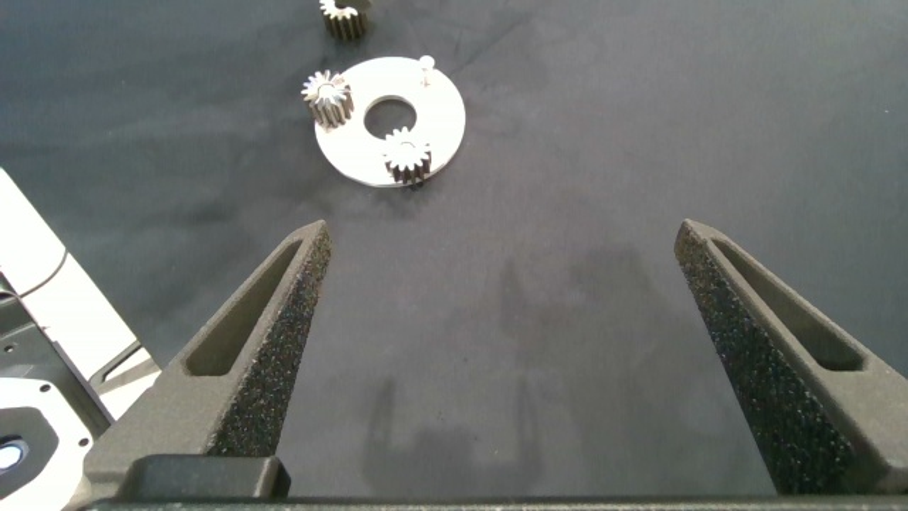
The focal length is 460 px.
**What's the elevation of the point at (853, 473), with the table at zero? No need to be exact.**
30 cm

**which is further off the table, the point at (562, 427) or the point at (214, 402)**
the point at (214, 402)

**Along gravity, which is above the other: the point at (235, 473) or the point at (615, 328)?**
the point at (235, 473)

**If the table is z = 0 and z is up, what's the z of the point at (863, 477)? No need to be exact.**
30 cm

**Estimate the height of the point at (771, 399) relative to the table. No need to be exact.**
28 cm

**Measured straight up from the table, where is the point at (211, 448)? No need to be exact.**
30 cm

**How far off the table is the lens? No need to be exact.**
37 cm

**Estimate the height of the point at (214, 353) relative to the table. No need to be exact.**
28 cm

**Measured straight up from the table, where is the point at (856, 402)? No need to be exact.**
30 cm

